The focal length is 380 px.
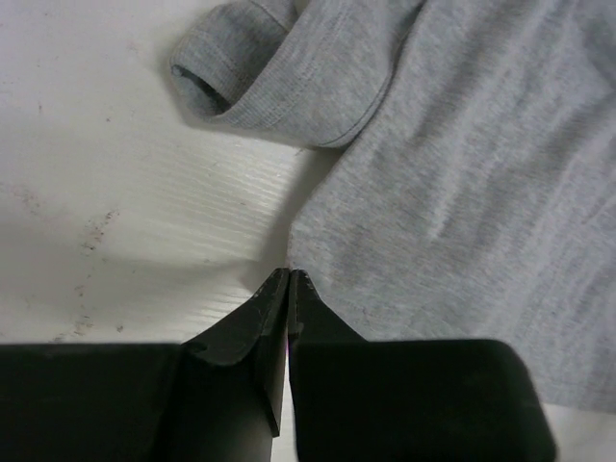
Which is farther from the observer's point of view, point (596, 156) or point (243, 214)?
point (596, 156)

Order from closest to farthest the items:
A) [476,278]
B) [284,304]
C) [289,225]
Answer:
[284,304]
[289,225]
[476,278]

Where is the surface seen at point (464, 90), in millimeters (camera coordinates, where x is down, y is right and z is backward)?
(-63, 71, -163)

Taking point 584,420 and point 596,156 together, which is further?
point 584,420

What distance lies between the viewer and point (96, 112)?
0.126 metres

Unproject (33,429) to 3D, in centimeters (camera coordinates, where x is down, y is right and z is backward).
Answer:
(1.5, -2.1, -2.9)

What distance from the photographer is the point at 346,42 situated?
0.131 m

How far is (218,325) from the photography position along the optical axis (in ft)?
0.293

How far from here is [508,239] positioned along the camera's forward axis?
191 millimetres

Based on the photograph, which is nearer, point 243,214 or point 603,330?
point 243,214

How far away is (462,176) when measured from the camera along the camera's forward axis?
0.591ft

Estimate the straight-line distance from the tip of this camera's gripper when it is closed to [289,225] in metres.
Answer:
0.025

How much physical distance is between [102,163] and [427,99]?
13.2 cm

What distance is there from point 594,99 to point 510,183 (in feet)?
0.254

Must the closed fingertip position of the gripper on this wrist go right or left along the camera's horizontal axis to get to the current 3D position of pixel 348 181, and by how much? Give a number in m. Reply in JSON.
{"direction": "right", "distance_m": 0.025}

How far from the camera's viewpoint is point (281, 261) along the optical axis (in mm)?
167

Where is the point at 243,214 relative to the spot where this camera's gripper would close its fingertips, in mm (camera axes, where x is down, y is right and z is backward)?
(-26, -19, -5)

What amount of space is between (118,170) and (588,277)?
0.977 ft

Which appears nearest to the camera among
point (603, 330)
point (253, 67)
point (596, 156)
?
point (253, 67)

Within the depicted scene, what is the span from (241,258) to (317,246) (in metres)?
0.033

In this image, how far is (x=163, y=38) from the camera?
12.7 cm

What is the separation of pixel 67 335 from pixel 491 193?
199 millimetres

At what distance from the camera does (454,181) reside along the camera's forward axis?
0.582 ft

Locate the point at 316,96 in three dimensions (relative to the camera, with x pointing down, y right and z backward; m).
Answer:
(-0.049, 0.005, -0.131)

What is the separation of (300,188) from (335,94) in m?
0.042

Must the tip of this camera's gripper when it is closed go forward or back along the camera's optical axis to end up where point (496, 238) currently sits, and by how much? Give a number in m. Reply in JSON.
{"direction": "forward", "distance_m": 0.039}

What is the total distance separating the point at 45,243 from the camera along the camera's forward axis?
13.0 centimetres
